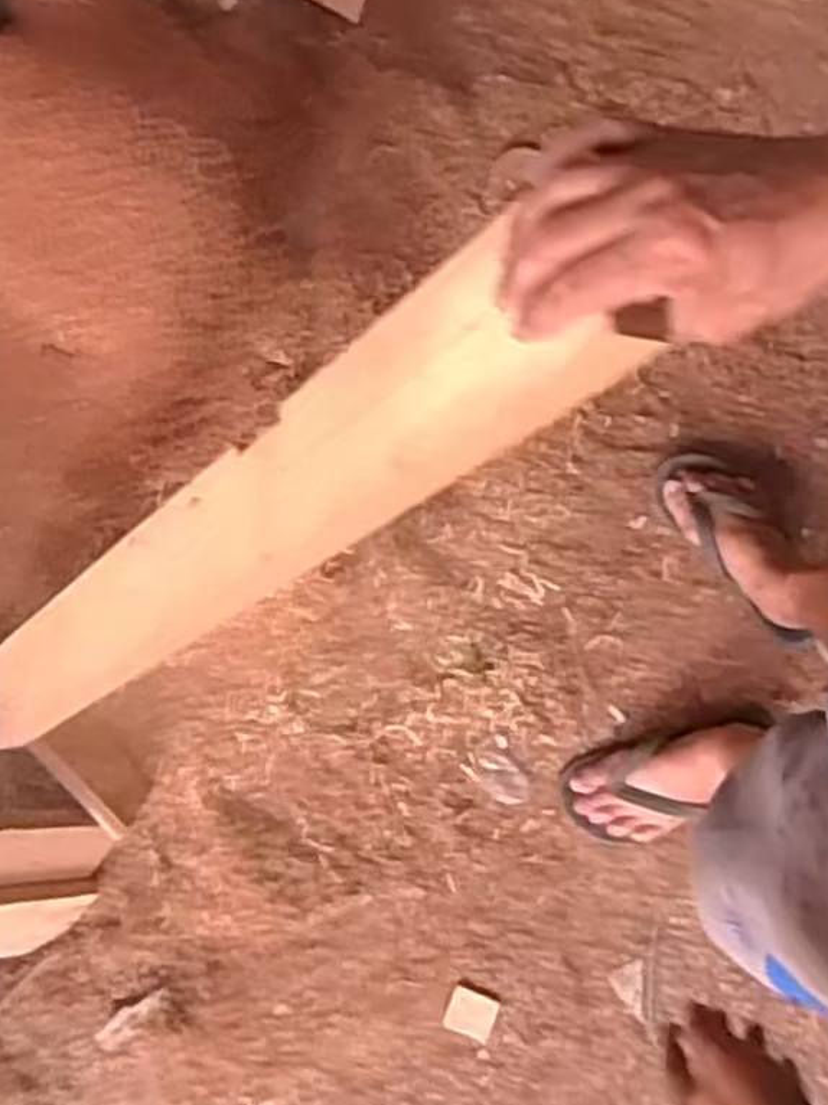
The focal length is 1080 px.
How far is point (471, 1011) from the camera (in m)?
1.272
